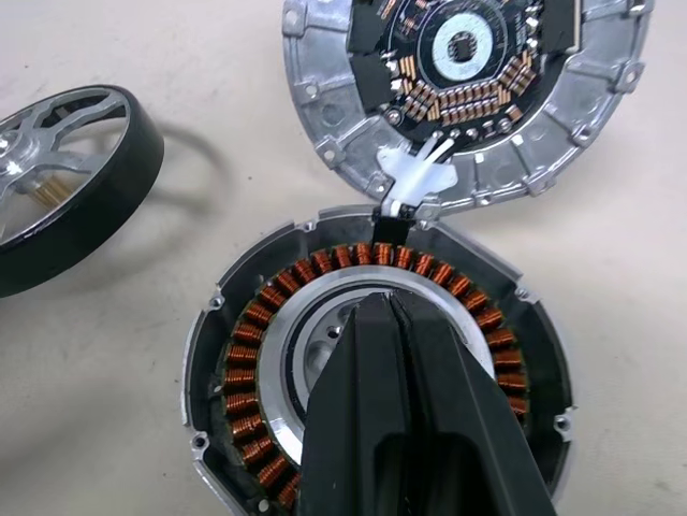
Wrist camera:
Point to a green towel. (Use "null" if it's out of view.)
null
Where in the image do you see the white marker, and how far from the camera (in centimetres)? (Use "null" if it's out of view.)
null
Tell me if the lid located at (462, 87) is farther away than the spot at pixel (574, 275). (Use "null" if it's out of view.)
No
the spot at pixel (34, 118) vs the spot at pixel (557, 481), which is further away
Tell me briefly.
That would be the spot at pixel (34, 118).
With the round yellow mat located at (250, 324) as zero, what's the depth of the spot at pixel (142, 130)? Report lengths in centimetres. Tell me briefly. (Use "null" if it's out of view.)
null
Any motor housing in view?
Yes
